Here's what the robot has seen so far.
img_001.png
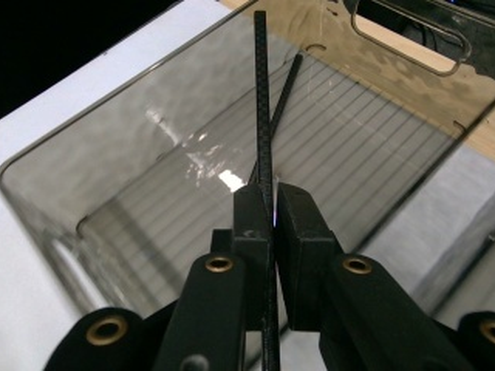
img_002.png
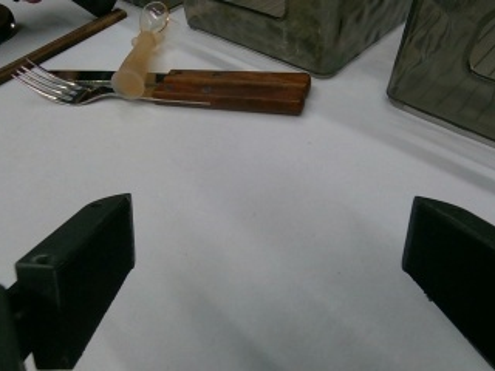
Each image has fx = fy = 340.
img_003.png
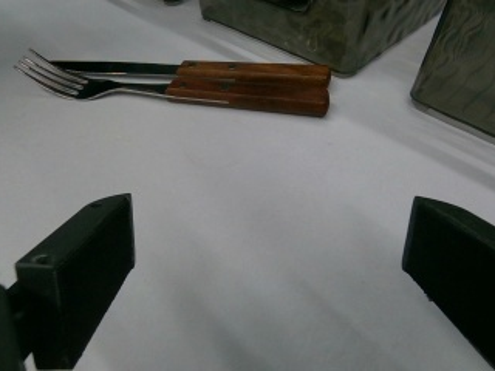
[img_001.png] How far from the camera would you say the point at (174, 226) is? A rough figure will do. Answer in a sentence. Along the camera's viewing axis, the point at (174, 226) is 23 cm out.
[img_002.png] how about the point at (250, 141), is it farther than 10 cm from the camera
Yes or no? Yes
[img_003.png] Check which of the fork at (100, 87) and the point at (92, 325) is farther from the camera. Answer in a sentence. Comparing the point at (92, 325) and the fork at (100, 87), the more distant object is the fork at (100, 87).
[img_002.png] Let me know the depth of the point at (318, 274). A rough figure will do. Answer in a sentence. Seen from the camera, the point at (318, 274) lies at a depth of 14 cm.
